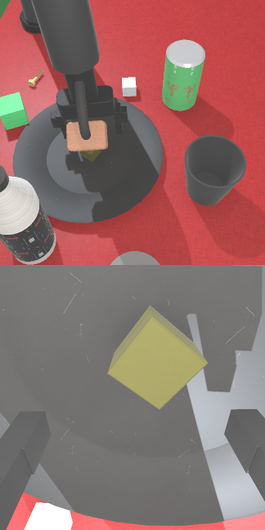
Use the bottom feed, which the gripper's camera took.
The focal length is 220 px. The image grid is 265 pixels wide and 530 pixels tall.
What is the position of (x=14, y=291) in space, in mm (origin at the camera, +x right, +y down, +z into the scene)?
(-49, -44, 90)

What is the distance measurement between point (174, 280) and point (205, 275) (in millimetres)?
12

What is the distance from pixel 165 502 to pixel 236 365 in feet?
0.320

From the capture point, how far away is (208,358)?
0.335 ft

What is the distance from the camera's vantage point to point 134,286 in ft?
0.288

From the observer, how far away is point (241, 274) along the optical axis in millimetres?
84

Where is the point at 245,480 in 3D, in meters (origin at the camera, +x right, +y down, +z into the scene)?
(0.067, 0.050, 0.132)

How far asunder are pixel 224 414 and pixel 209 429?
1.2 cm

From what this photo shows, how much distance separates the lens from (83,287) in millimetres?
89

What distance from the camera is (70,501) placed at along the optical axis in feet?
0.475

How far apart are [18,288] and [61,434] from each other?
0.077 meters

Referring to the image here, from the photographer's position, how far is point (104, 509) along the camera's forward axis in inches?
5.83

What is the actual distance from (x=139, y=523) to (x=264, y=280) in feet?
0.512

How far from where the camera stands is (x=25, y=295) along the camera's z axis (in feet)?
0.298

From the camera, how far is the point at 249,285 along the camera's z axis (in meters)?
0.086

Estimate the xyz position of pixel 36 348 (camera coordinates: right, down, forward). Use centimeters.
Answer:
(-4.5, -2.3, 10.2)

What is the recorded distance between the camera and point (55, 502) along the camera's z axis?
0.474 ft
